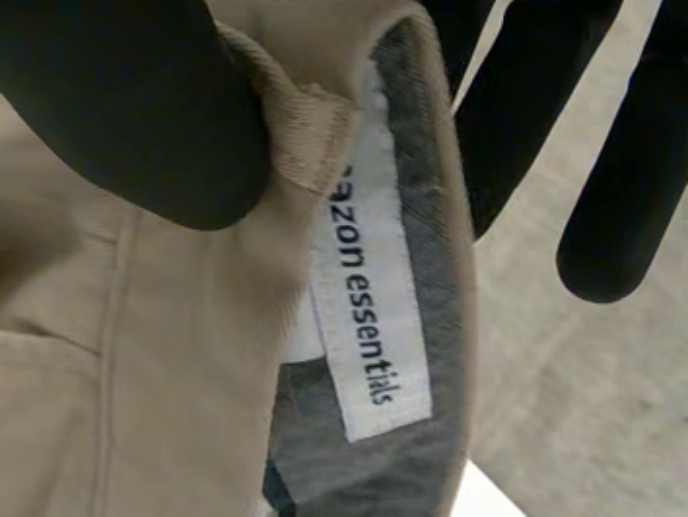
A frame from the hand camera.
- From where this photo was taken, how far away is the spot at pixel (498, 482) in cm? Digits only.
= 72.8
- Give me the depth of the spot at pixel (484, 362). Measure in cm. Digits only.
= 74.2
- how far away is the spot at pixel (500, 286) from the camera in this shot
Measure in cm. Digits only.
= 73.8
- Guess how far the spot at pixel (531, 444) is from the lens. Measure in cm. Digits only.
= 71.5
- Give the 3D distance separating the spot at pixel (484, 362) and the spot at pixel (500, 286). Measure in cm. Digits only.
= 7.5
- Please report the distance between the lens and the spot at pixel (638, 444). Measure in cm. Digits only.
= 66.2
